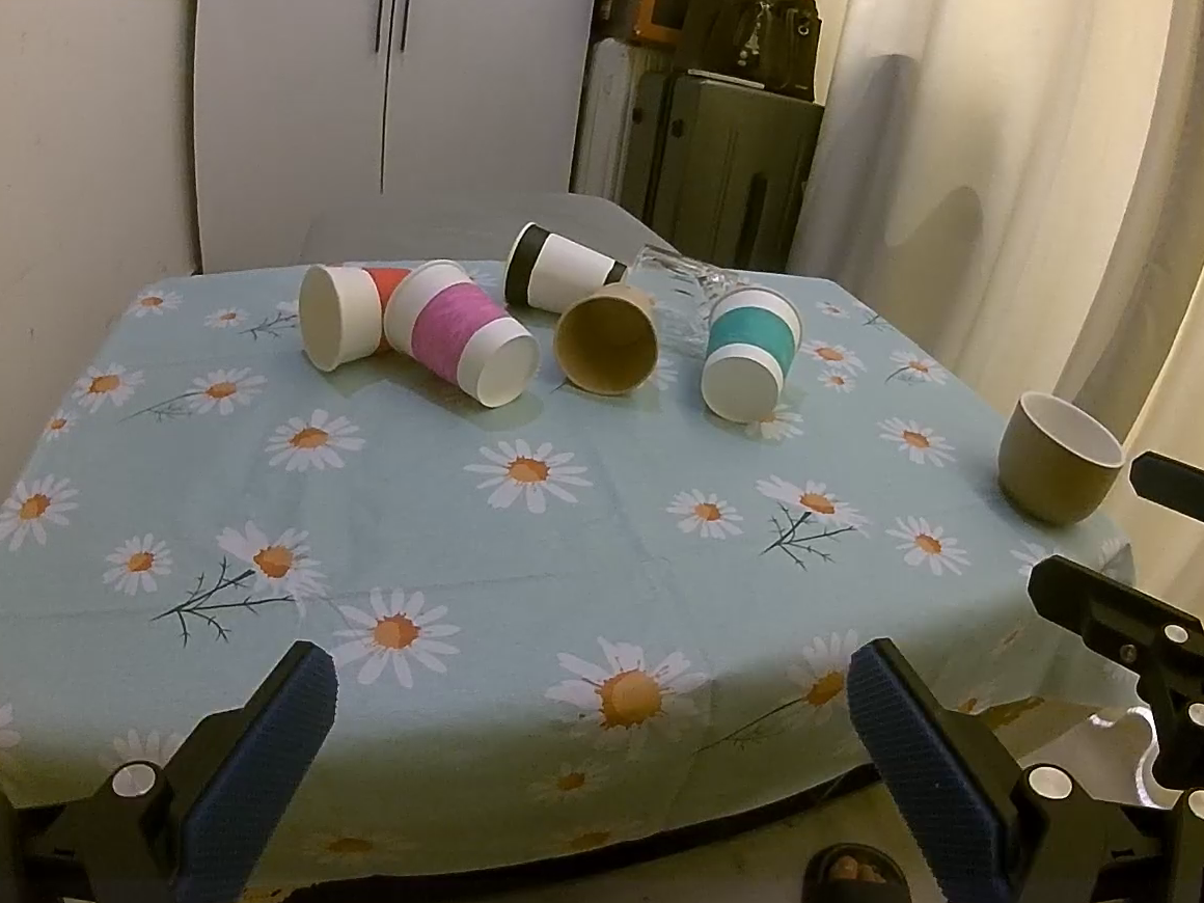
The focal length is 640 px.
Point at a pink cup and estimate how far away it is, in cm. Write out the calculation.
Location: (439, 320)
Endpoints: (437, 374), (487, 295)
Size in pixels = √((487 − 437)² + (374 − 295)²) = 93 px
Physical size ≈ 6.0 cm
Distance from the camera = focal length × physical size ÷ size in pixels = 640 × 6.0 ÷ 93 = 41.3 cm
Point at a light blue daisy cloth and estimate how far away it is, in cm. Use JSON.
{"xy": [590, 620], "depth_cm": 28.2}
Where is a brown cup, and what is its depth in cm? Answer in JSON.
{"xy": [1057, 456], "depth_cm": 35.8}
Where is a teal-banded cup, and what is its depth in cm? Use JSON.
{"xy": [750, 325], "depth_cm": 43.1}
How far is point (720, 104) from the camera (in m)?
1.10
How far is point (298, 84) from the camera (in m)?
1.22
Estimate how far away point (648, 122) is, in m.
1.25
